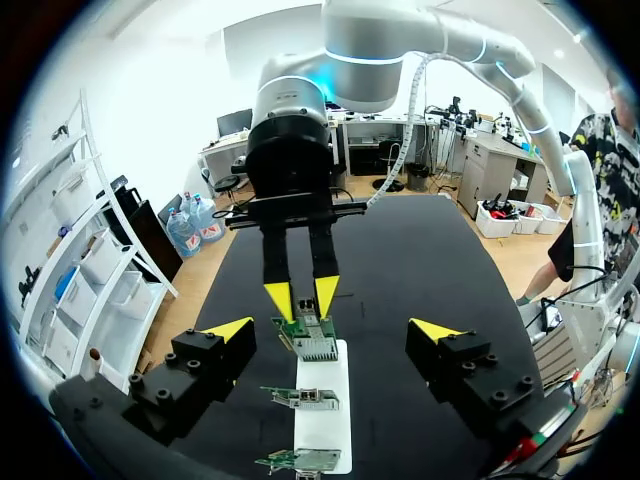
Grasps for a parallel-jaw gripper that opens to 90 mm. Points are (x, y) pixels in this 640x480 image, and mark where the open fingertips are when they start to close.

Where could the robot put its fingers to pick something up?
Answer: [[294, 410], [296, 383]]

